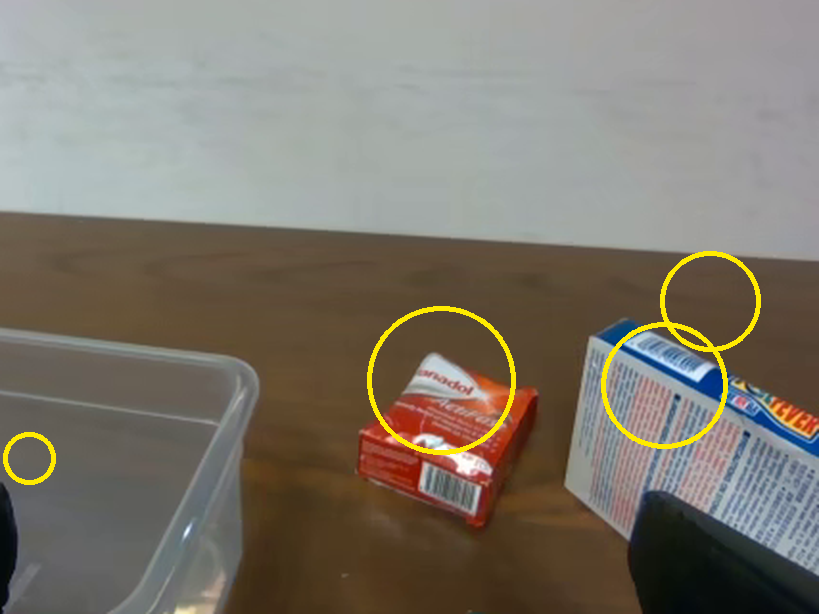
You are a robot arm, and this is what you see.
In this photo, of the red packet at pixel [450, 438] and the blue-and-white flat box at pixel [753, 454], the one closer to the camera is the blue-and-white flat box.
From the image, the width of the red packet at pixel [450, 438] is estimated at 6.6 centimetres.
